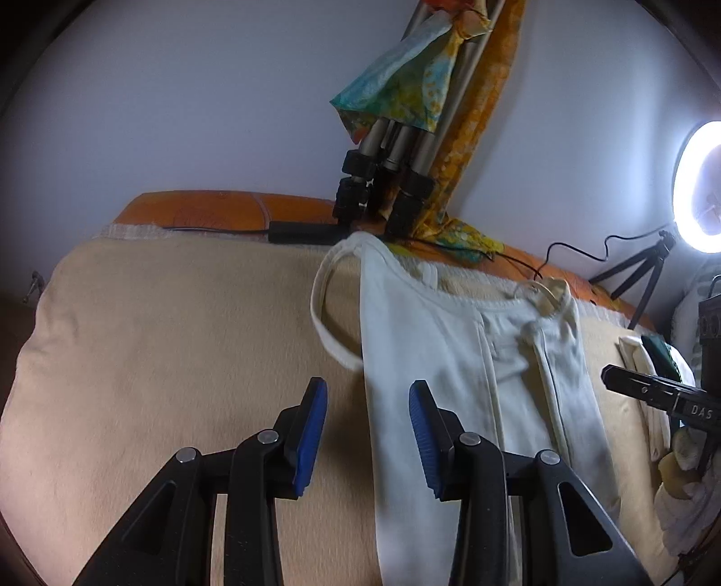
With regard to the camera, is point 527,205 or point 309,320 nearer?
point 309,320

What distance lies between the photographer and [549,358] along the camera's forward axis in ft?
0.62

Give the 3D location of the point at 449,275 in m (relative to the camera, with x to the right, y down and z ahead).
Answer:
(0.078, -0.034, 0.243)

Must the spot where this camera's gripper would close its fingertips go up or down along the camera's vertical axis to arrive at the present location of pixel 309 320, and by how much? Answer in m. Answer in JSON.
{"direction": "up", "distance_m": 0.029}

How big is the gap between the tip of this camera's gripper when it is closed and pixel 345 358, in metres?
0.03

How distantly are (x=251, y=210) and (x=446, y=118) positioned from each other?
0.20 metres

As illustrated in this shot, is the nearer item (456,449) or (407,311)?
(456,449)

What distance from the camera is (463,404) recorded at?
0.15 m

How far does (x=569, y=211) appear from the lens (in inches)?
11.43

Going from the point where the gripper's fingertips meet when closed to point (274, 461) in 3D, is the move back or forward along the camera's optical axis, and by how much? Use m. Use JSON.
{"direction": "back", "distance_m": 0.061}

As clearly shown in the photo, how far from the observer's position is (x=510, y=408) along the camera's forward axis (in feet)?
0.55

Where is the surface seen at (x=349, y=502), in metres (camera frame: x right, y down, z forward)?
(-0.007, 0.094, 0.113)

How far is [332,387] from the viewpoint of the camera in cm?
15.1

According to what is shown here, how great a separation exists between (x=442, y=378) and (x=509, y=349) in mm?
83

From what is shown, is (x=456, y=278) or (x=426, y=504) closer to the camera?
(x=426, y=504)

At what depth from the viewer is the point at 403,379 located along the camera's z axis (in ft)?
0.48

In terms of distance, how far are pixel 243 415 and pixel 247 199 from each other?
0.741 ft

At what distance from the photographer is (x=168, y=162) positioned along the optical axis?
22.5 centimetres

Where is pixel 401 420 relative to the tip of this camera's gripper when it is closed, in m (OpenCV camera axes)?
(0.019, 0.021, 0.004)

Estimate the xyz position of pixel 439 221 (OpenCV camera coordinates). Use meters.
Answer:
(0.079, -0.096, 0.274)

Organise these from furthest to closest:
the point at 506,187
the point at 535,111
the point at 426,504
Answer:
the point at 506,187 > the point at 535,111 > the point at 426,504

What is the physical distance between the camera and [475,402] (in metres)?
0.15

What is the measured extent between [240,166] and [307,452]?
0.943 feet

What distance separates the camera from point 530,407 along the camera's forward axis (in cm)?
17.1

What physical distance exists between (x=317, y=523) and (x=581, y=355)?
25.8cm

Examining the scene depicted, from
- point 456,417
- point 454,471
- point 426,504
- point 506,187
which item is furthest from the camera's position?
point 506,187

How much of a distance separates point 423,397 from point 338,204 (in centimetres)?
18.9
